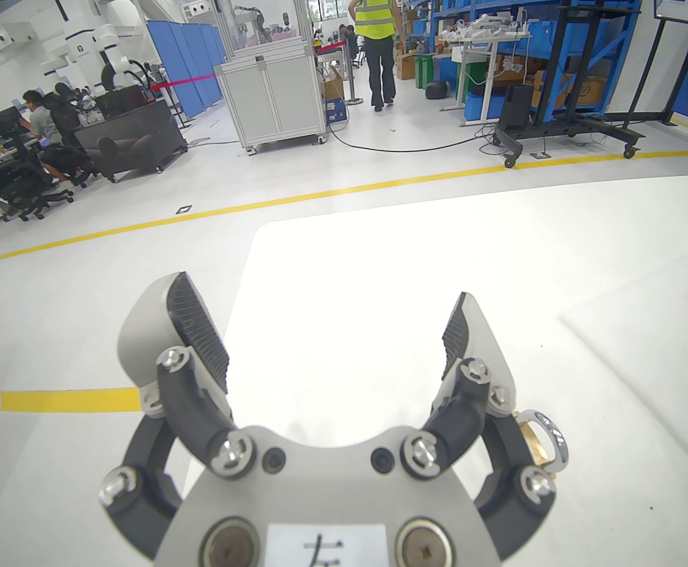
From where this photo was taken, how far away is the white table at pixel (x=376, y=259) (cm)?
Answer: 36.2
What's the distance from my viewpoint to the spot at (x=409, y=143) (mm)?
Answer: 2489
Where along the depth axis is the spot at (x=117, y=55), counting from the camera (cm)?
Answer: 277.0
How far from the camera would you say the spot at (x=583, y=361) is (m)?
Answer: 0.224
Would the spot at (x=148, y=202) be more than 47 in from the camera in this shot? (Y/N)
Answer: Y
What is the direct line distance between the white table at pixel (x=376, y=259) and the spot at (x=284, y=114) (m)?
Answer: 3.154
